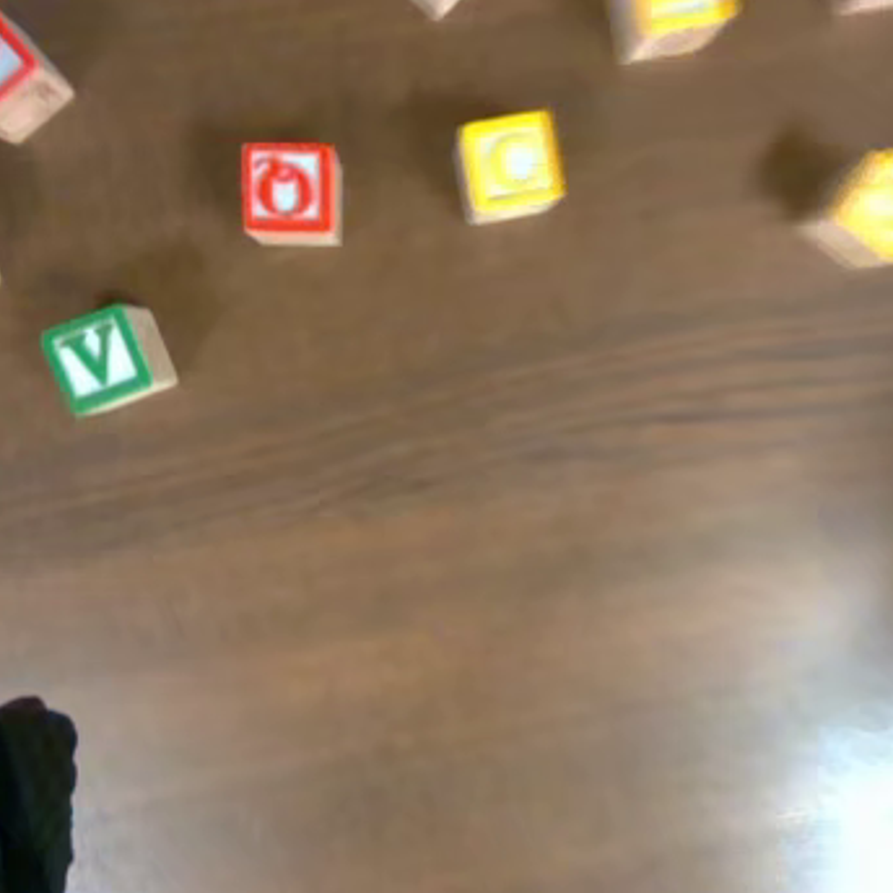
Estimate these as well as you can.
Suppose a light puff of air blows the yellow cube @ (504, 146) slightly toward the camera's right. Do the yellow cube @ (504, 146) and the green-framed block @ (107, 354) end up further apart or closer together?
A: further apart
B: closer together
A

To carry something from the green-framed block @ (107, 354) over to the yellow cube @ (504, 146), which direction in the camera image does the arm travel, right or left?
A: left
B: right
B

